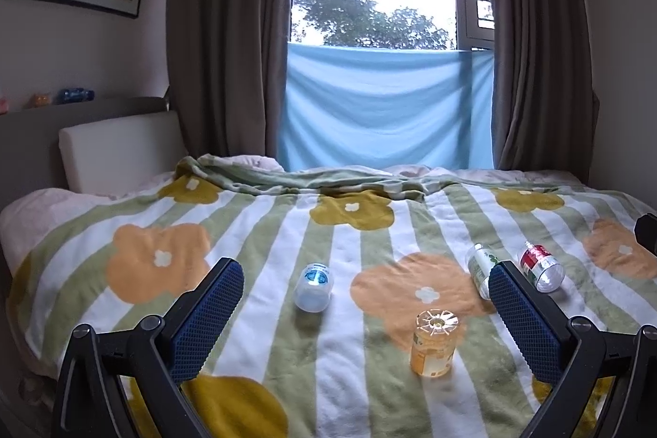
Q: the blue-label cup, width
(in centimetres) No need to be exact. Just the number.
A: 6
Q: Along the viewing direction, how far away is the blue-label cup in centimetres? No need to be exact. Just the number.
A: 44
